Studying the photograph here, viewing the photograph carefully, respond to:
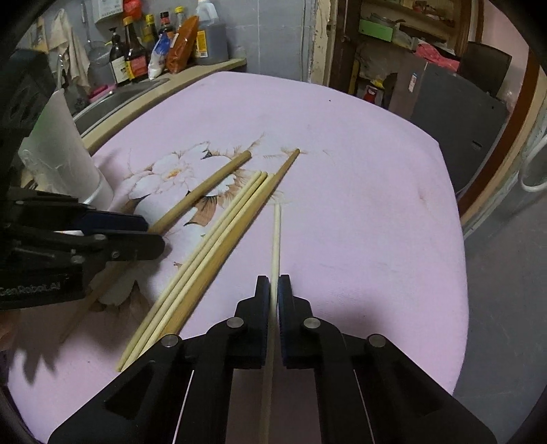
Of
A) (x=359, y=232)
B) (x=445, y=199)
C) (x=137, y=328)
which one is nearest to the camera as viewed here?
(x=137, y=328)

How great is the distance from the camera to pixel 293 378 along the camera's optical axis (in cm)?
9.3

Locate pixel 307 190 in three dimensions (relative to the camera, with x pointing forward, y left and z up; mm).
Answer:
(167, -29, 31)

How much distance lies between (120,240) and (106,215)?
37mm

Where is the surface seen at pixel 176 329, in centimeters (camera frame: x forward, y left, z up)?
(10.7, 5.7, -6.1)

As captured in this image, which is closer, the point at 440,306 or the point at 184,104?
the point at 440,306

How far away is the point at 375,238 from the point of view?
0.14 metres

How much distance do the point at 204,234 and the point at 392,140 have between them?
0.24 meters

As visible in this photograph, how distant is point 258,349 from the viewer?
6.8 centimetres

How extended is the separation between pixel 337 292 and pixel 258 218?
0.07 m

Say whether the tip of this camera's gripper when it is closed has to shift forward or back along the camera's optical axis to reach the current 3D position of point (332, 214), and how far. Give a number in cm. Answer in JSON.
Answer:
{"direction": "forward", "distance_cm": 2.3}

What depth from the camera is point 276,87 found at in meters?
0.29

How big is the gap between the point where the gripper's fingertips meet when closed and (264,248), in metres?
0.03

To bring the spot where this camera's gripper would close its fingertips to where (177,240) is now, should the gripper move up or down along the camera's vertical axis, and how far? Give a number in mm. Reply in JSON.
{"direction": "up", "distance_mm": 27}

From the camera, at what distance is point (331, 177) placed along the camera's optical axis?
0.17m

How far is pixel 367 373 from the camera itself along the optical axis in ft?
0.18

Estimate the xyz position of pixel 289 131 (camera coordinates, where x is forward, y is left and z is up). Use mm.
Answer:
(214, -20, 106)

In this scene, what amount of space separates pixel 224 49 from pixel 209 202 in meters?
0.59

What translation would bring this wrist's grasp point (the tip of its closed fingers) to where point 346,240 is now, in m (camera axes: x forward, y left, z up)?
(0.011, -0.051, 0.028)

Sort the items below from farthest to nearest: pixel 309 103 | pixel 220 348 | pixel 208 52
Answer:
pixel 208 52
pixel 309 103
pixel 220 348

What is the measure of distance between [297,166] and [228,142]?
0.256 feet

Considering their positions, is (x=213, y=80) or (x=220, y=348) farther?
(x=213, y=80)

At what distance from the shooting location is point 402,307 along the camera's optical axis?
0.363ft

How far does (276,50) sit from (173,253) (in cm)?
62.4

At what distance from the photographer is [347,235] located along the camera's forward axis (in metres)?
0.14

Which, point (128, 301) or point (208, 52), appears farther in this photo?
point (208, 52)

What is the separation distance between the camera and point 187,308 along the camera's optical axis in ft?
0.37
